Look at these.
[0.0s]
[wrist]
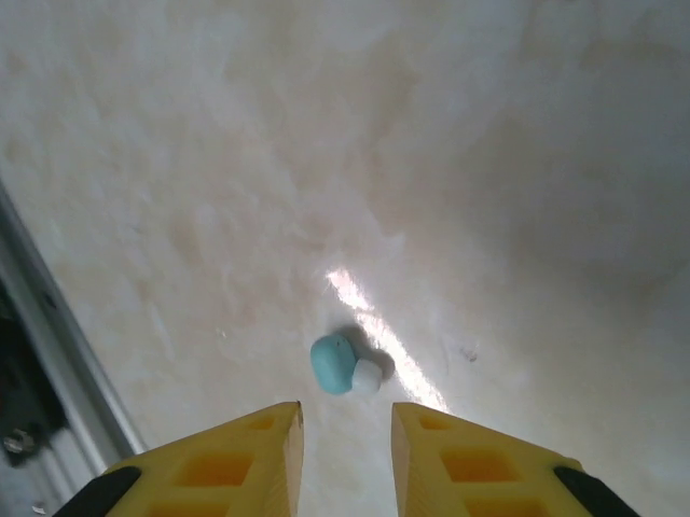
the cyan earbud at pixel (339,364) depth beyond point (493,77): 2 centimeters.
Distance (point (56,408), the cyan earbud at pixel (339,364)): 21 centimeters.
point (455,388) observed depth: 14 centimeters.
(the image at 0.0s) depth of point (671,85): 11 centimeters.
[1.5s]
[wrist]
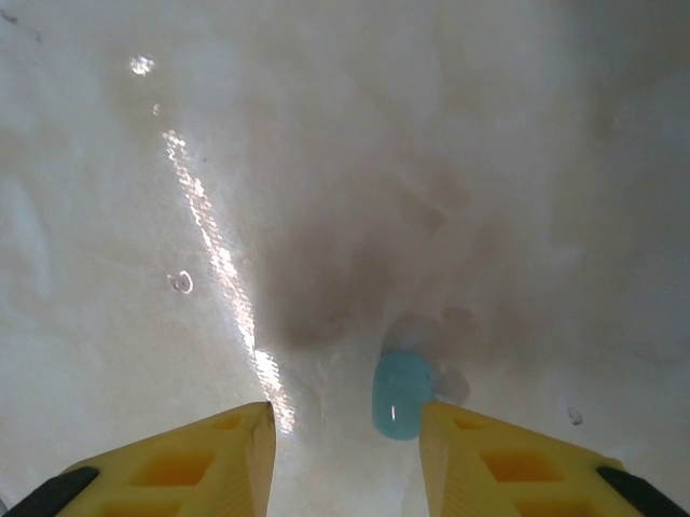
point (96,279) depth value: 11 centimeters.
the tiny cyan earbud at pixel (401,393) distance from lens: 10 centimeters.
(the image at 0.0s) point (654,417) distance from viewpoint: 12 centimeters.
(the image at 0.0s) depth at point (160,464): 6 centimeters.
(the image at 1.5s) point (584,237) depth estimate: 9 centimeters.
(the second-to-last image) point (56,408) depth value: 26 centimeters.
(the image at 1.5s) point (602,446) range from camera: 11 centimeters.
